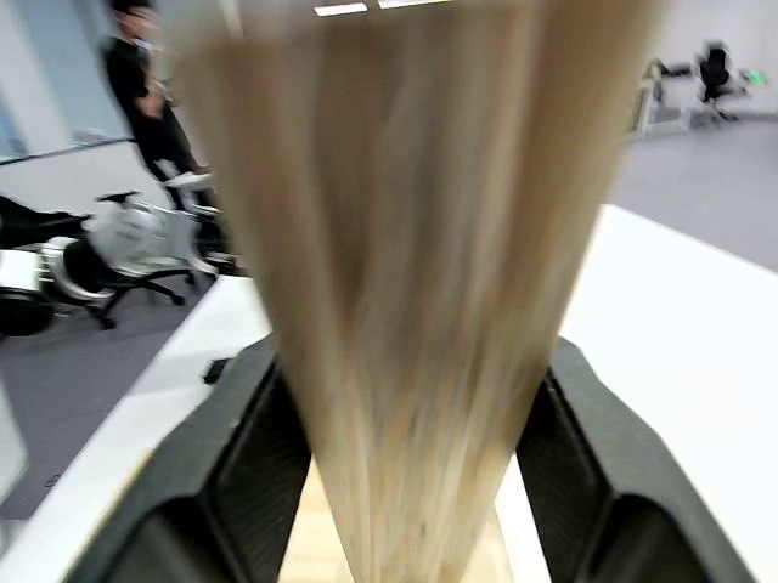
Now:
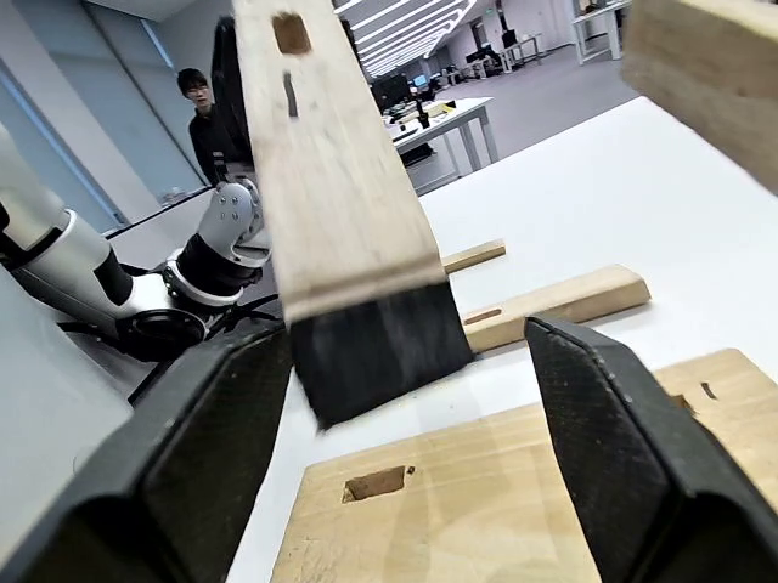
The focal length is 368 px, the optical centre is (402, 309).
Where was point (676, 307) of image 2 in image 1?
hidden
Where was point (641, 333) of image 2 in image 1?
hidden
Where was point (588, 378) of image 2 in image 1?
on the gripper
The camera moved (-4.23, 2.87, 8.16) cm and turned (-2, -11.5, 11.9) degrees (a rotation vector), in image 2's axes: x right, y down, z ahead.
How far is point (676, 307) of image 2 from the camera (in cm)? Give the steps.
Same point in image 1: hidden, so can't triangulate
Estimated depth ≈ 24.5 cm
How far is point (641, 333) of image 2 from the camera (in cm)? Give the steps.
Same point in image 1: hidden, so can't triangulate
Estimated depth ≈ 24.0 cm
